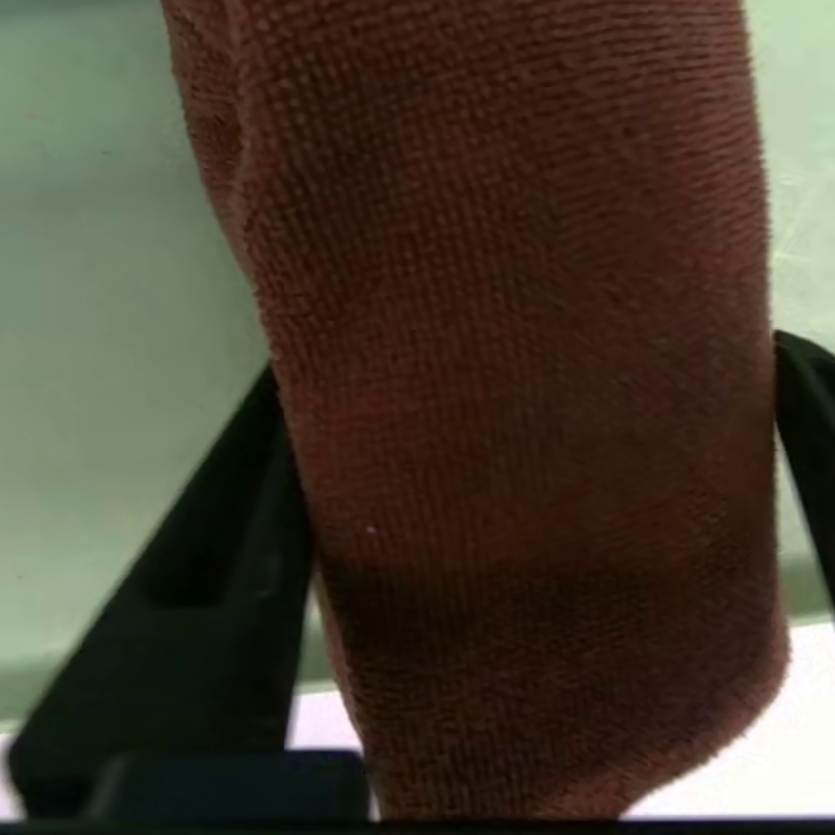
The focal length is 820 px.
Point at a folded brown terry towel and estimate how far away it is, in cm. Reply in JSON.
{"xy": [513, 369], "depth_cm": 9.2}
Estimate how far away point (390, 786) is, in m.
0.10
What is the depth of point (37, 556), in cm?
16.0
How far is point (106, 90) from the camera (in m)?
0.14
